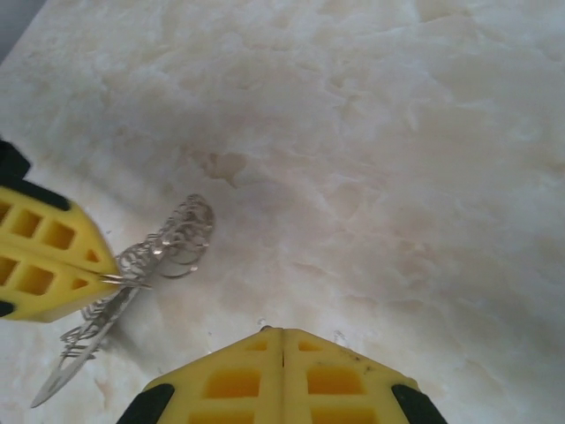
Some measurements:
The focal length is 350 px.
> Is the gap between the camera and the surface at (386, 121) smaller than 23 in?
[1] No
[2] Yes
2
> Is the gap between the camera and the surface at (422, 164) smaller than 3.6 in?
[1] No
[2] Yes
1
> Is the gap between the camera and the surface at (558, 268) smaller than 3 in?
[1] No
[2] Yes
1
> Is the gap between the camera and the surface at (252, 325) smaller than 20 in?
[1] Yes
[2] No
1
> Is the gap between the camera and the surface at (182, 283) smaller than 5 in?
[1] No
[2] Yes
1
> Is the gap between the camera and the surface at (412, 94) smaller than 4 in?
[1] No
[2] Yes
1
